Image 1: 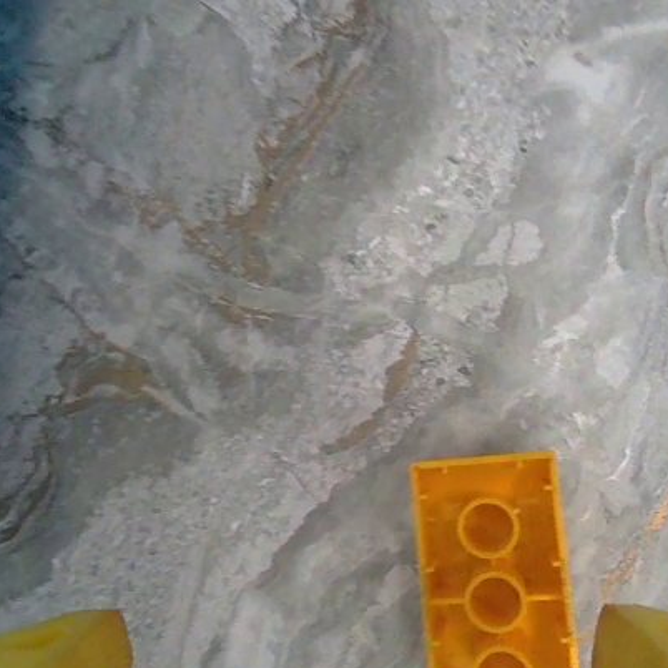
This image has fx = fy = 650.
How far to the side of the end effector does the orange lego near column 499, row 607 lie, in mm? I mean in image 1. right by 32 millimetres
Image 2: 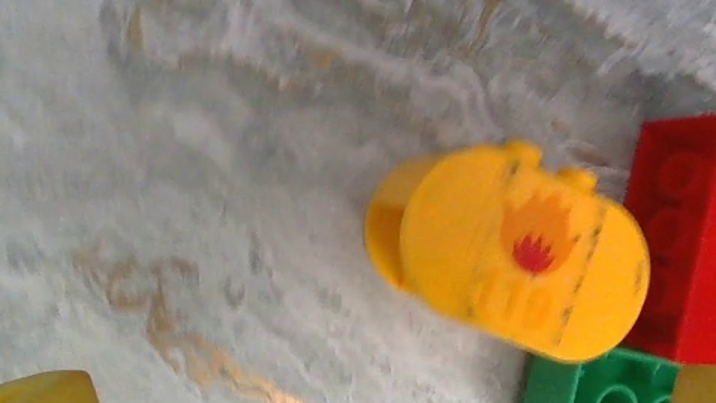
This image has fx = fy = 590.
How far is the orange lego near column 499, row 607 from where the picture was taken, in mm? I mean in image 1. 144 millimetres
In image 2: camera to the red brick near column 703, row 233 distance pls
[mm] 144 millimetres
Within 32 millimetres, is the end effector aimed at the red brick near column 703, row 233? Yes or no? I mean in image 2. no
